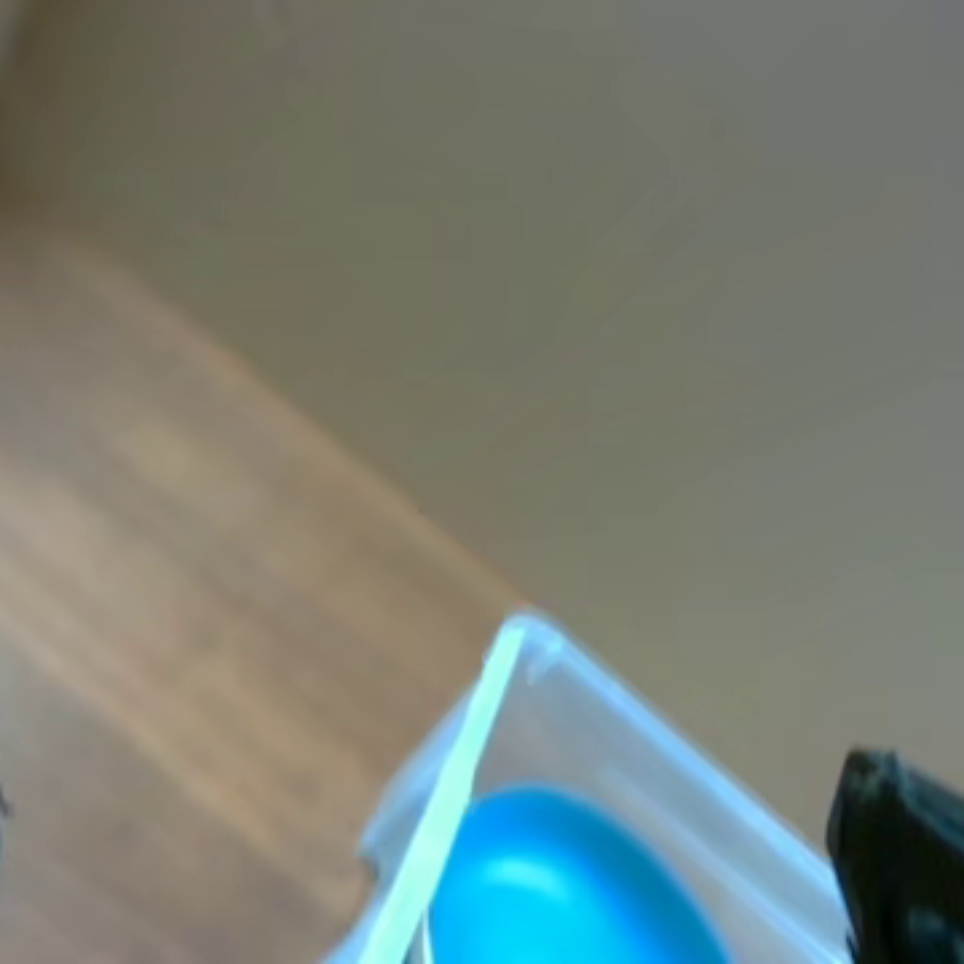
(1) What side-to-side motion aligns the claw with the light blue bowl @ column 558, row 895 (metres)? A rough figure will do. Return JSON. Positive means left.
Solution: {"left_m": -0.07}
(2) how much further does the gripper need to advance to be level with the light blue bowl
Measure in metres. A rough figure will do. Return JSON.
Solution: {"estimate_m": 0.25}
